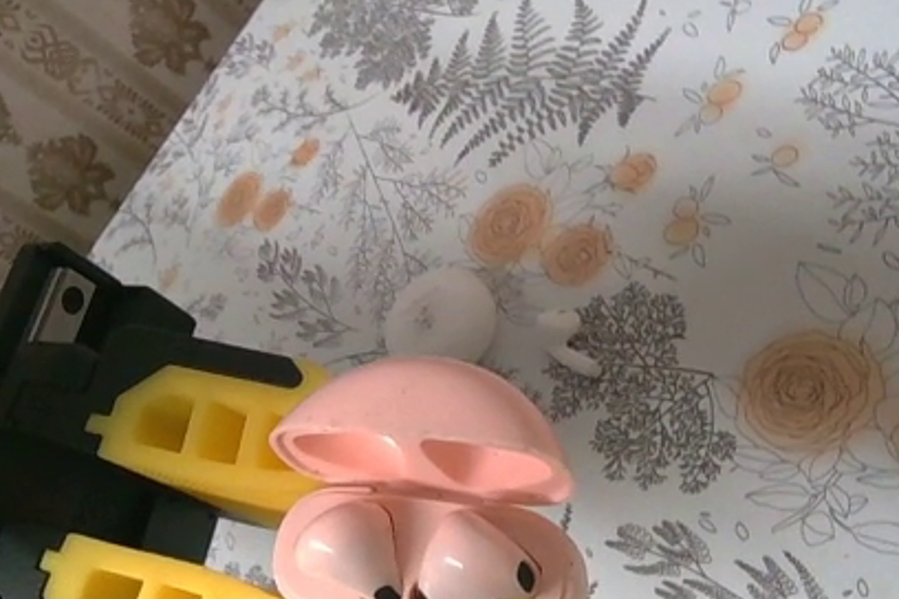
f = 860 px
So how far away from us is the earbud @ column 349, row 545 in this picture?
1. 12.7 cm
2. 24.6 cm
1. 12.7 cm
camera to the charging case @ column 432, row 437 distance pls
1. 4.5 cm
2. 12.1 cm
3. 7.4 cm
2. 12.1 cm
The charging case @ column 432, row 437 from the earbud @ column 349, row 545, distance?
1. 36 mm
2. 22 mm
2. 22 mm
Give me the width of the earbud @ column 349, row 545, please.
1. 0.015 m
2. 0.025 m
1. 0.015 m
